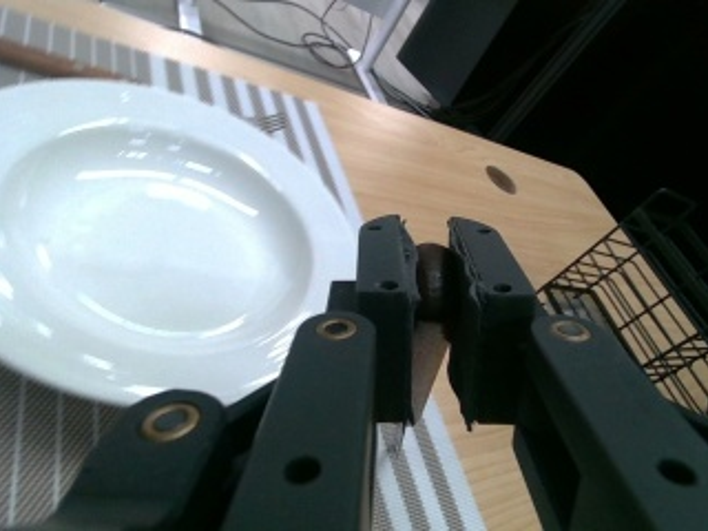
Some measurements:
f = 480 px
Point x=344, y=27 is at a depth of 242.3 cm.
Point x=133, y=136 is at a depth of 29.4 cm.
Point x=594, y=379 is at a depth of 6.2 cm.
